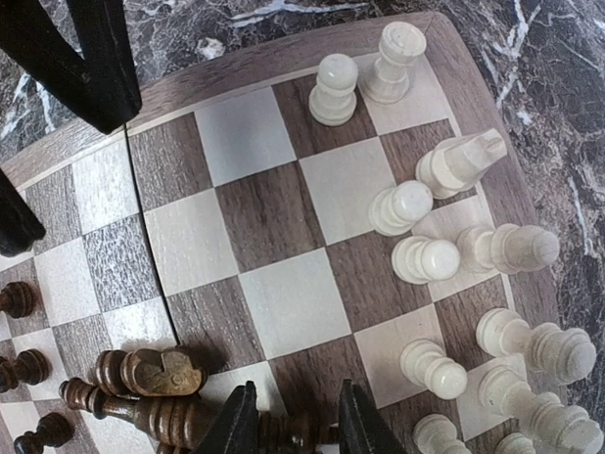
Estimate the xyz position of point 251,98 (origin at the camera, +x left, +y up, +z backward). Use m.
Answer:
(0.018, 0.047, -0.114)

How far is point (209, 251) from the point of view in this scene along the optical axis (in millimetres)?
109

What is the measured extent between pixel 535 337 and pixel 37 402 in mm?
195

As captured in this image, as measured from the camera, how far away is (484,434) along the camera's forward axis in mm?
103

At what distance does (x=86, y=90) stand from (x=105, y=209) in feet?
0.18

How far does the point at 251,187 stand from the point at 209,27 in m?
0.10

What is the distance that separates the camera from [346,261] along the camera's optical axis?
109 mm

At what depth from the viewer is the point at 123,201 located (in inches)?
4.37

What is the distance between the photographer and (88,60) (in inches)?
2.36

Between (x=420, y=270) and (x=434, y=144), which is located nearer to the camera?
(x=420, y=270)

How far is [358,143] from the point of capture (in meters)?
0.11

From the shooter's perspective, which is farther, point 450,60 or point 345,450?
point 450,60

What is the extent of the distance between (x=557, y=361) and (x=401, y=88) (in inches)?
3.85

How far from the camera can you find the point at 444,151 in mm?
86

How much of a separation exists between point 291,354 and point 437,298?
53mm

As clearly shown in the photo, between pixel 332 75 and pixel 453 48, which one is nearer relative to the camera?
pixel 332 75

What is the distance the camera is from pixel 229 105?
0.375ft

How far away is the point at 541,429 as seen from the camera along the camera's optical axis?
0.221ft

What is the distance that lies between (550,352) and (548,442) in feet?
0.09

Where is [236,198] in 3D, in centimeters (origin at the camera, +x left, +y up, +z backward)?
(2.2, 1.0, -11.1)

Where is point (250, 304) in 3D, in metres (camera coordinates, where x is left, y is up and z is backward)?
(0.017, -0.026, -0.108)
